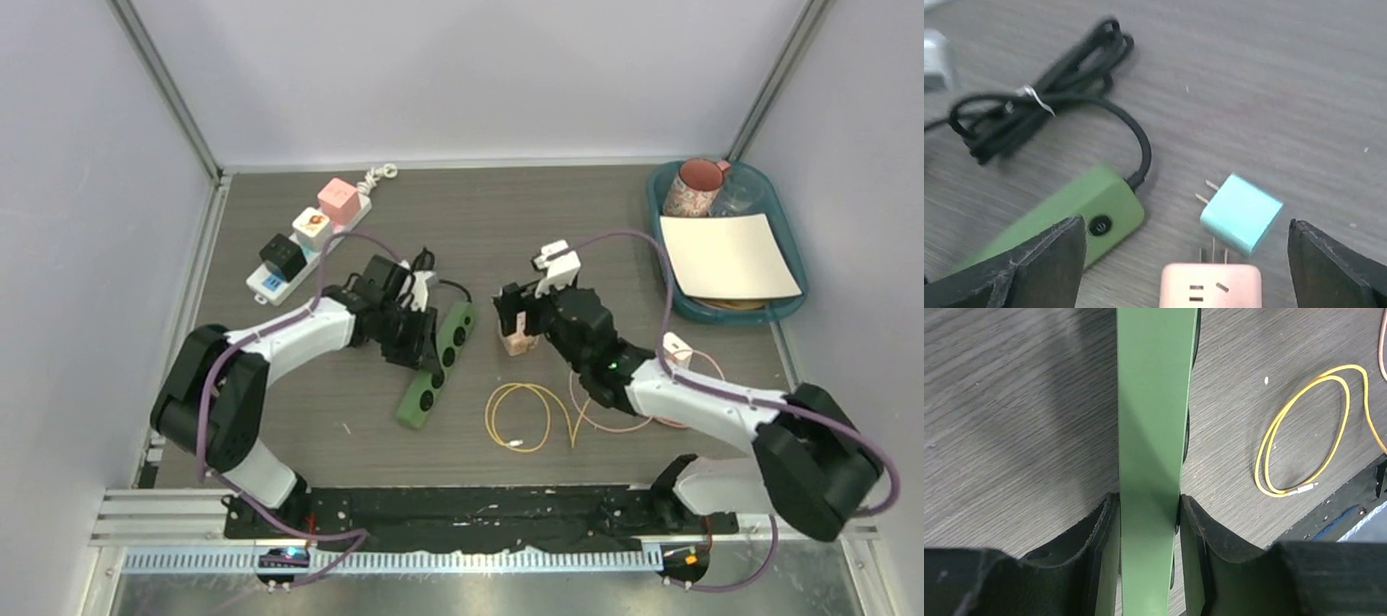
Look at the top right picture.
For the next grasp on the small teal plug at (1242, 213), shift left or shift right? Right
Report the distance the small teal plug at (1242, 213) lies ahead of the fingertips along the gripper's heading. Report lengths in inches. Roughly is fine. 3 inches
